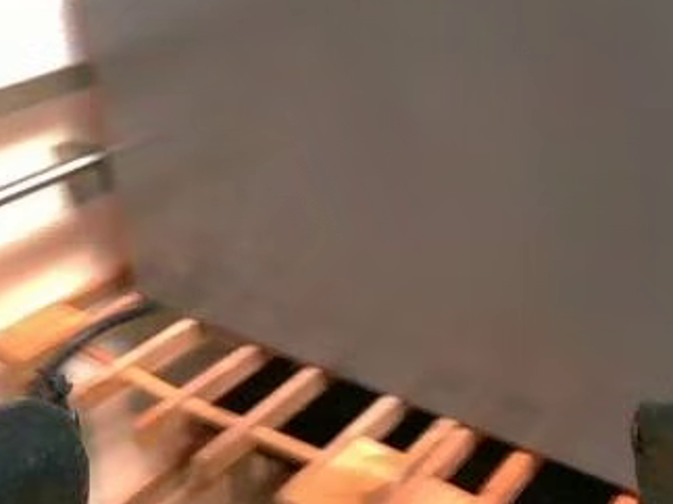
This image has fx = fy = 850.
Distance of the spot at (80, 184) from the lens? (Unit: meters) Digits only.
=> 0.487
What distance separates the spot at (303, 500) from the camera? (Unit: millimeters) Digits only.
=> 366
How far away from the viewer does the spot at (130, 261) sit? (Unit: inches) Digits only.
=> 21.2
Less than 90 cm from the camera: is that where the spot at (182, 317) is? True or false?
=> true
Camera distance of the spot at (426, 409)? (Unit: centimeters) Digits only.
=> 40.6
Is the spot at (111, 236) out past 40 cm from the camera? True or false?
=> true
